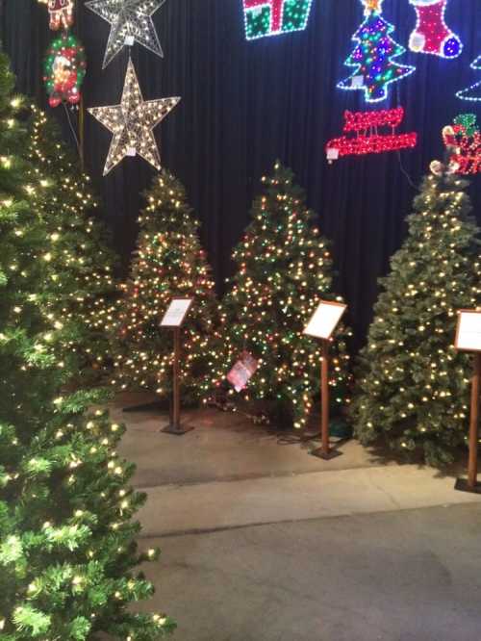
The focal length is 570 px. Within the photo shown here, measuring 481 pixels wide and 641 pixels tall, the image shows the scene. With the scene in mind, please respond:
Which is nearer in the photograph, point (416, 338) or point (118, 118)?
point (416, 338)

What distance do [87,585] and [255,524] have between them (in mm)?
1787

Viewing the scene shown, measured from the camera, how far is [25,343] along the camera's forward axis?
66.7 inches

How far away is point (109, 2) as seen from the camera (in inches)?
276

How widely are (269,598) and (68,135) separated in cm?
673

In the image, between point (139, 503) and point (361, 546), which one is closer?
point (139, 503)

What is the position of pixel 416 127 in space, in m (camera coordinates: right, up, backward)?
(1.59, 1.75, -5.12)

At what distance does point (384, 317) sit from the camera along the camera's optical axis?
4.31 metres

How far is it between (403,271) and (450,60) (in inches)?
84.1

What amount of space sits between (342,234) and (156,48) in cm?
332

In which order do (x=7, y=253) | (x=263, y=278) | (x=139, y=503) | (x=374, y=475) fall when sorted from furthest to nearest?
(x=263, y=278)
(x=374, y=475)
(x=139, y=503)
(x=7, y=253)

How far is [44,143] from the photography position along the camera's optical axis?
6.14 m

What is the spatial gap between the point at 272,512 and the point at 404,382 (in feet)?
4.65

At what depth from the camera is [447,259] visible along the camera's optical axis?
13.5ft

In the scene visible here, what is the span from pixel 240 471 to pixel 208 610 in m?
1.62

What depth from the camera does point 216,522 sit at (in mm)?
3332

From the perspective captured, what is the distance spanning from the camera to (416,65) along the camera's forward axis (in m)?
5.08

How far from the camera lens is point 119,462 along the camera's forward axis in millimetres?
2238

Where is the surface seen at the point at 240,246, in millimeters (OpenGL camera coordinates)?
(-4, 651, -5000)

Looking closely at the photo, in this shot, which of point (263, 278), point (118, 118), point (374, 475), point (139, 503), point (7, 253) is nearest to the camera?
point (7, 253)

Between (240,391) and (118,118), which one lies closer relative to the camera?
(240,391)

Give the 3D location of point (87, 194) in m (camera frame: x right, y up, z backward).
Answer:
(-1.74, 1.42, -6.40)

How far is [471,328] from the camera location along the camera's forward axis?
3.64m
